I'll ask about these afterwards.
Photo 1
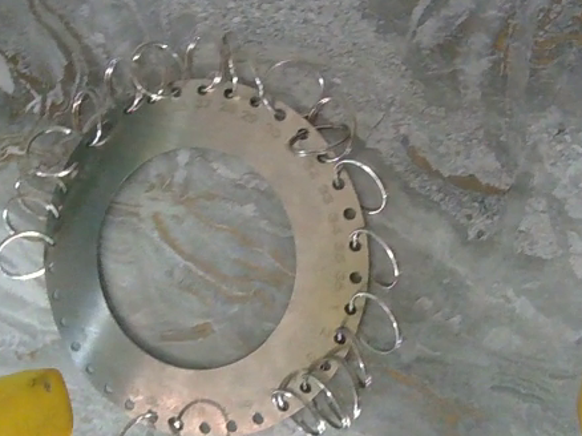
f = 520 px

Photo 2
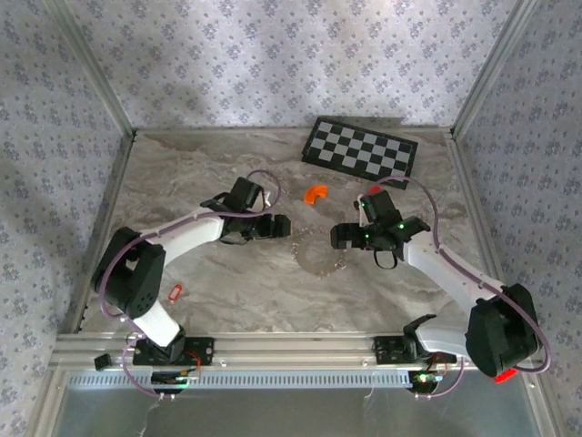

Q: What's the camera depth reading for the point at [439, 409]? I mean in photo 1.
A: Around 7.1 in
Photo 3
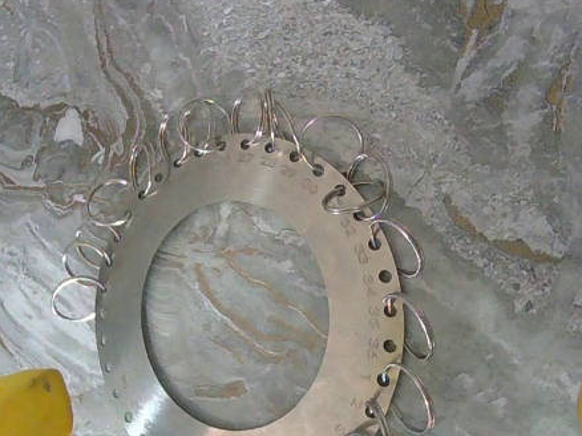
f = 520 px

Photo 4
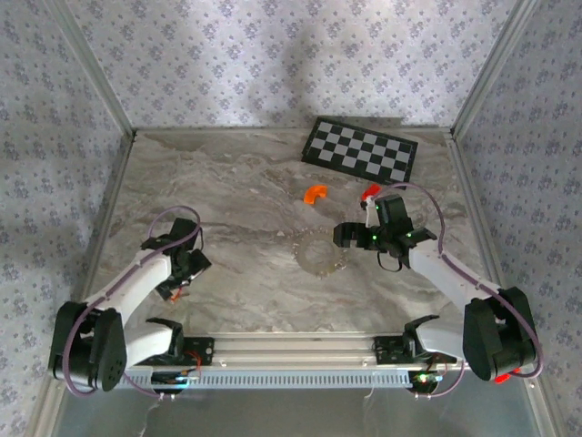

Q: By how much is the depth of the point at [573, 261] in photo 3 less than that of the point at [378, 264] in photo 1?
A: 1.4 in
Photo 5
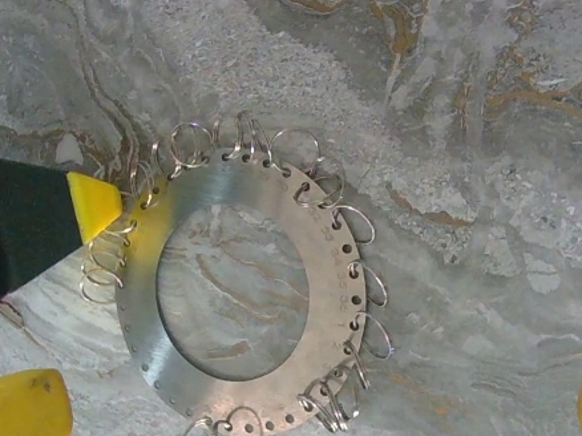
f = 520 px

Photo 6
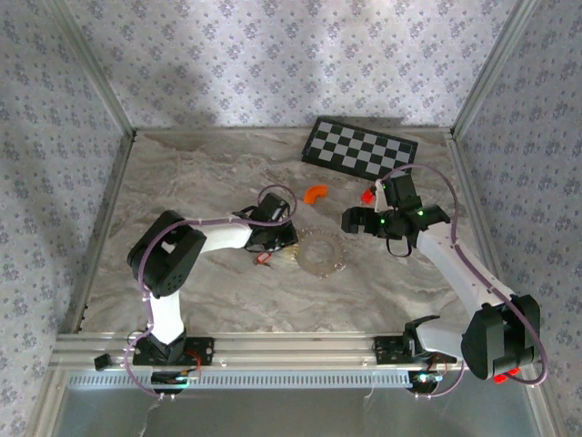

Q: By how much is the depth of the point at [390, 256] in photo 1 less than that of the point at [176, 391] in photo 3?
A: 1.3 in
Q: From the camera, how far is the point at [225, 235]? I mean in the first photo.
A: Around 8.1 in
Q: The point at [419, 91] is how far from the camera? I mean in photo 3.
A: Around 6.9 in
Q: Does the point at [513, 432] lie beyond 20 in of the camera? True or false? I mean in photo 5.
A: False
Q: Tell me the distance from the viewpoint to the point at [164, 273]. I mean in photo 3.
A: Around 8.8 in
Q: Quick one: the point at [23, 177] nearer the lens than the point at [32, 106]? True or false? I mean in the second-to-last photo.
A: True
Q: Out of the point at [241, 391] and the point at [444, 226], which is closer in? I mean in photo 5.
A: The point at [444, 226]
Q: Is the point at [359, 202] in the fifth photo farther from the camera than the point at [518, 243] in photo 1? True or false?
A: True
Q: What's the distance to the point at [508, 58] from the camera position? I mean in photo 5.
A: Around 8.0 in
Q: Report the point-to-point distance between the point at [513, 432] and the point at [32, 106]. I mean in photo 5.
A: Around 12.1 in
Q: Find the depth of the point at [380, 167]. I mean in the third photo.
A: Around 7.1 in
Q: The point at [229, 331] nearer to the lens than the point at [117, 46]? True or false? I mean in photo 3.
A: True
